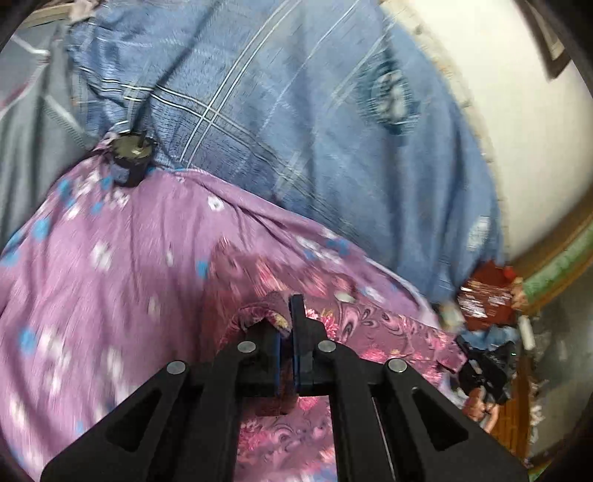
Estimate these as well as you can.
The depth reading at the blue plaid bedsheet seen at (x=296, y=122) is 27.9 cm.
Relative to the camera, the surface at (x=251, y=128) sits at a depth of 26.8 cm.
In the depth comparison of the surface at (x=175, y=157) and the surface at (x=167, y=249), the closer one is the surface at (x=167, y=249).
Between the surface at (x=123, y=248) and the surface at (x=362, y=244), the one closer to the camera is the surface at (x=123, y=248).
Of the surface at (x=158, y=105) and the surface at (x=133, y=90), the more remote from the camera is the surface at (x=158, y=105).
